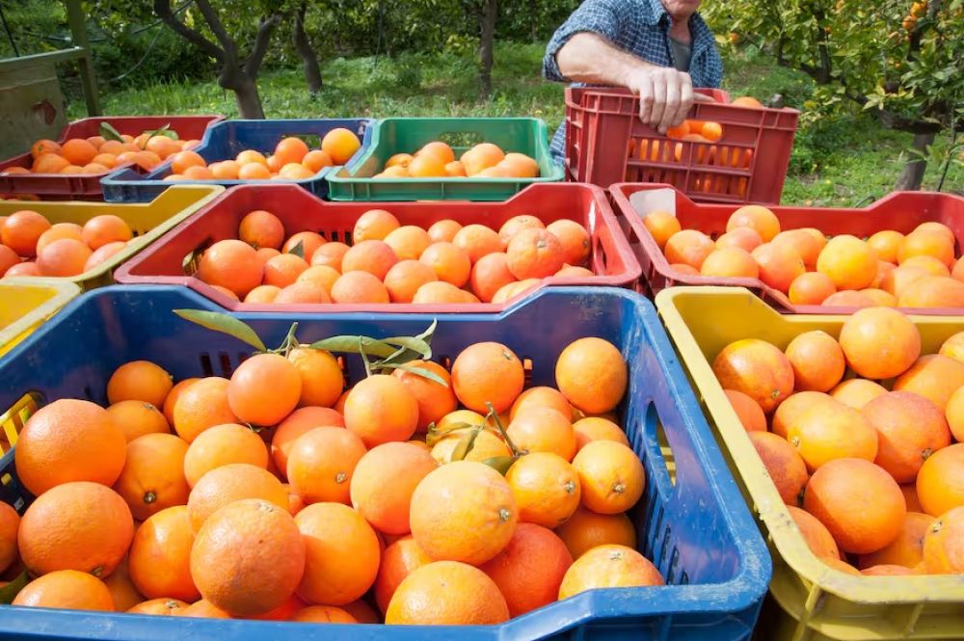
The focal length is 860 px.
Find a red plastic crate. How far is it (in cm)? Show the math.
Location: (346, 214)
Endpoints: (115, 276), (620, 229)
Apparent span = sqrt((620 - 115)^2 + (276 - 229)^2) = 507 px
Physical span ≈ 58.2 cm
Depth = focal length * physical span / apparent span = 860 * 58.2 / 507 = 98.7 cm
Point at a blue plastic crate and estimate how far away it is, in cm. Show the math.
Location: (229, 148)
Endpoints: (100, 183), (372, 123)
Apparent span = sqrt((372 - 100)^2 + (183 - 123)^2) = 279 px
Physical span ≈ 45.2 cm
Depth = focal length * physical span / apparent span = 860 * 45.2 / 279 = 139.3 cm
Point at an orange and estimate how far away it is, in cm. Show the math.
Location: (446, 598)
Endpoints: (391, 598), (503, 597)
Apparent span = sqrt((503 - 391)^2 + (598 - 597)^2) = 112 px
Physical span ≈ 7.1 cm
Depth = focal length * physical span / apparent span = 860 * 7.1 / 112 = 54.5 cm
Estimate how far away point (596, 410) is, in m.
0.720
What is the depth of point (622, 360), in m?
0.725
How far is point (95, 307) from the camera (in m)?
0.743
